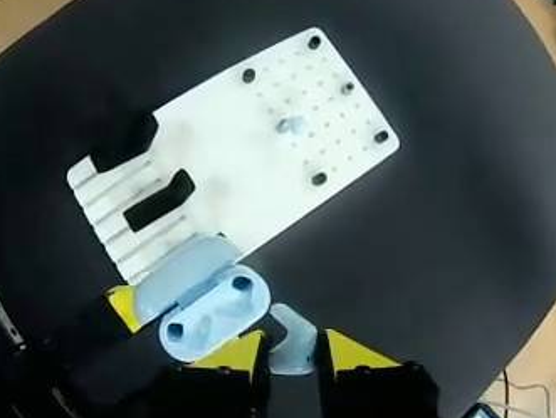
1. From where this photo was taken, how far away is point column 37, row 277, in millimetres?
Approximately 283 millimetres.
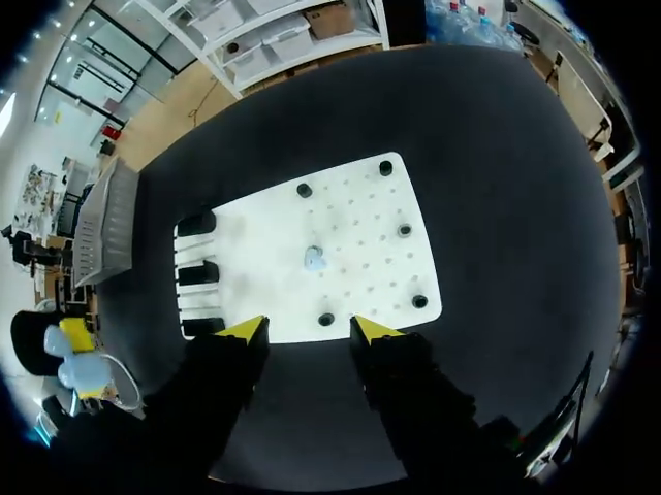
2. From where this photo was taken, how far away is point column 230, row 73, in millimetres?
Approximately 1186 millimetres.
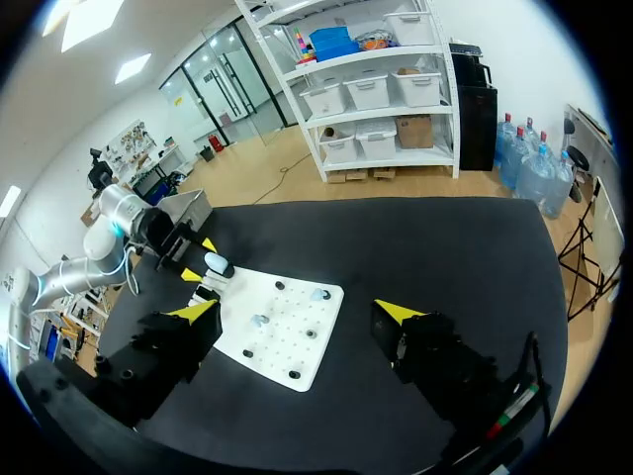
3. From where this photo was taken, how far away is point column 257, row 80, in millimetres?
Approximately 2756 millimetres.
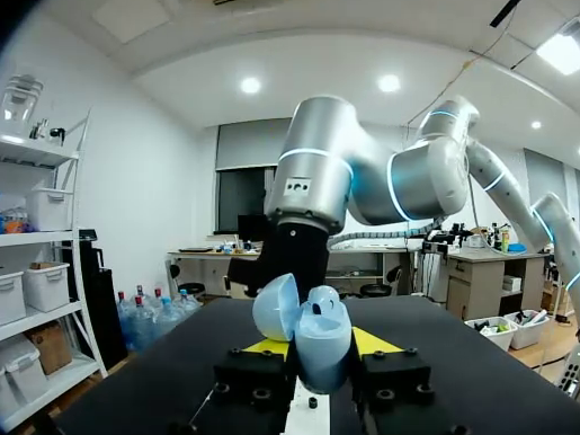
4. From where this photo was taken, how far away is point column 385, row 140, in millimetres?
Approximately 2917 millimetres.
